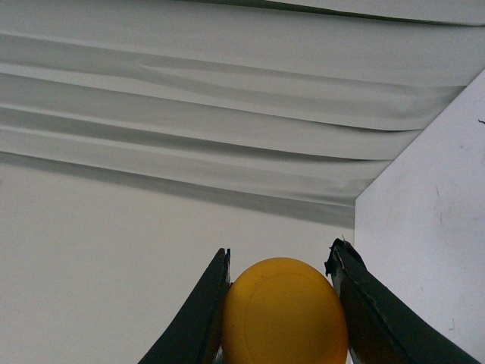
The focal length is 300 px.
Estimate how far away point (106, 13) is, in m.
0.394
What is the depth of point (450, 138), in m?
0.494
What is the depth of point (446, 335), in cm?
43.5
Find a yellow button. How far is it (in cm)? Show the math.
Position in the image: (283, 318)
Edge pixels: (223, 310), (342, 310)
Span in pixels = 342 − 223 = 119 px
Actual span ≈ 3.3 cm
Distance = focal length × actual span ÷ span in pixels = 300 × 3.3 ÷ 119 = 8.3 cm
